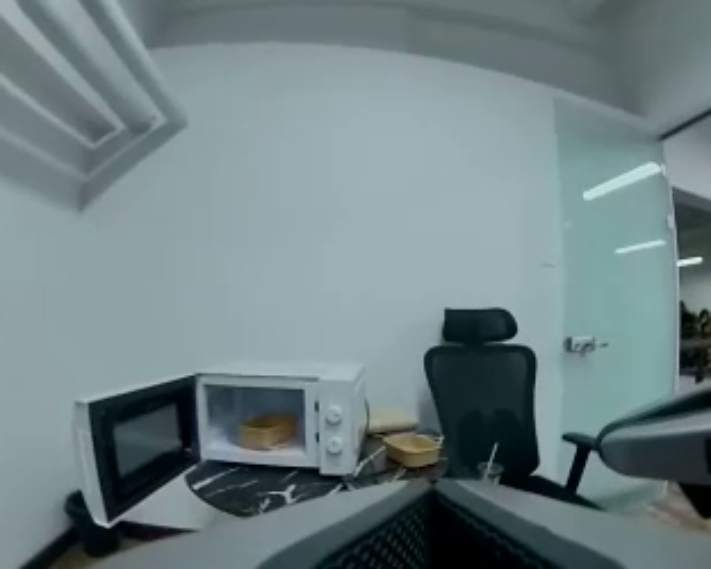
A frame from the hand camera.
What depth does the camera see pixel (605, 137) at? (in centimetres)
It's 164.7 centimetres away.
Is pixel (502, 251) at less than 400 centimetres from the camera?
yes
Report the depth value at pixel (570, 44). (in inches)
Its depth is about 75.2 inches.
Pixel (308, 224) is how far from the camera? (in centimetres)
Estimated at 156.4 centimetres.
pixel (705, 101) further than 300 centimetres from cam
no
